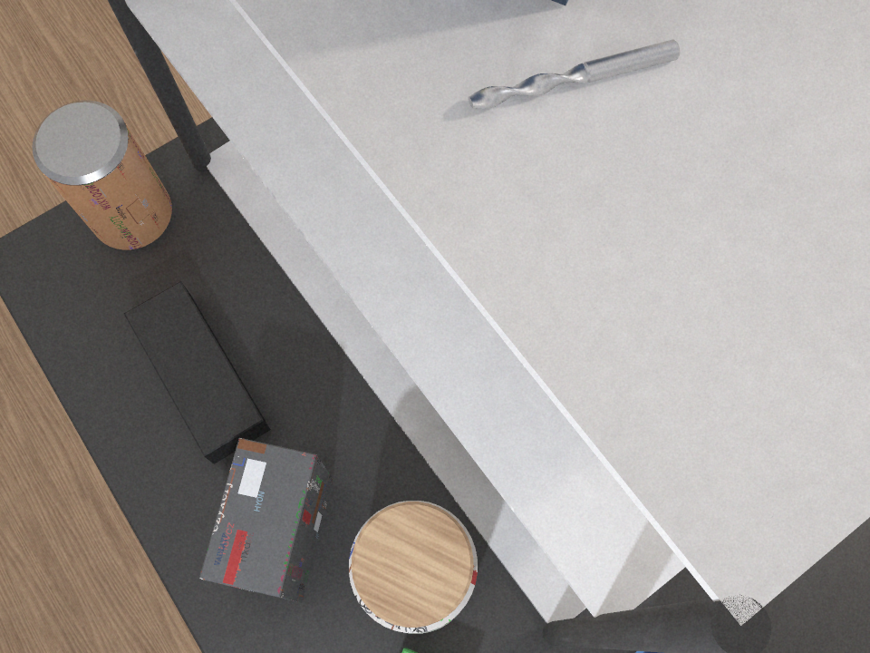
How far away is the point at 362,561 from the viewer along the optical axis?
566 millimetres

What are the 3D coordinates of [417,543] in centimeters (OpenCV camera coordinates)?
(-1.1, 13.1, 56.9)

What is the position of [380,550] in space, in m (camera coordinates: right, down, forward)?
(-0.033, 0.135, 0.568)

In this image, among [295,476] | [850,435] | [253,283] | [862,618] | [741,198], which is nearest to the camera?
[850,435]

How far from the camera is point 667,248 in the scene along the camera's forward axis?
0.287 meters

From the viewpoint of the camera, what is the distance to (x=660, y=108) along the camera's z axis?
303 millimetres

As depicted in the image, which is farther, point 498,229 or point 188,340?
point 188,340

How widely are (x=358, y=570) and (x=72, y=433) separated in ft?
4.025

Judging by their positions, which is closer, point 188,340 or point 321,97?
point 321,97

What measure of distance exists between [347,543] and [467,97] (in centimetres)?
44.9

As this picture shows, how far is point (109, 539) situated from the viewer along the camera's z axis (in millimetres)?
1585

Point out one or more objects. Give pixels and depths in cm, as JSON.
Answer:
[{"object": "jar", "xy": [413, 567], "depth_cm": 56.5}, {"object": "block", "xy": [196, 372], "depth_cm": 68.8}]

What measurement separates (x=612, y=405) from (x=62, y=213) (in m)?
0.617

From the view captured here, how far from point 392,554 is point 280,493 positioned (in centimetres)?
8.3

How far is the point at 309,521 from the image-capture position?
2.061 feet

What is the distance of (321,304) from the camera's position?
2.403 ft

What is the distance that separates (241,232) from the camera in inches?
29.88

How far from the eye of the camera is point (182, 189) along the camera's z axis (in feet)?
2.531
